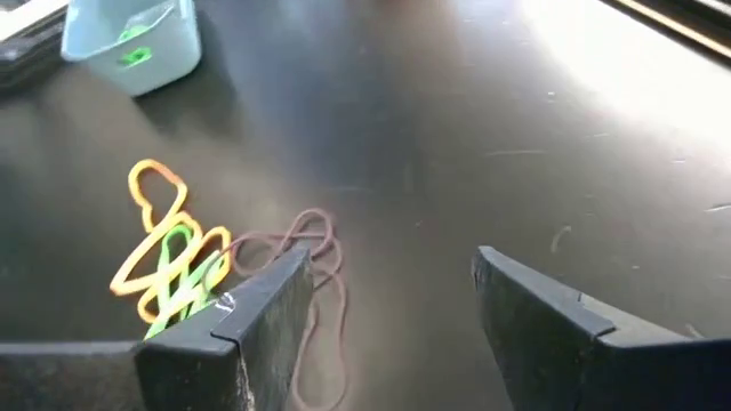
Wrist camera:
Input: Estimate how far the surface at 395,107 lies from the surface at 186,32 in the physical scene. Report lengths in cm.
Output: 20.2
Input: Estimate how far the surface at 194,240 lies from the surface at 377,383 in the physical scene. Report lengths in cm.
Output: 15.7
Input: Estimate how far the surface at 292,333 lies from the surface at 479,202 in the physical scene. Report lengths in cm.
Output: 17.4
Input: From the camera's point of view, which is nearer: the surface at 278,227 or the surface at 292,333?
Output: surface at 292,333
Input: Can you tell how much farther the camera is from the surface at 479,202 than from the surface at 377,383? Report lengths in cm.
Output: 3.5
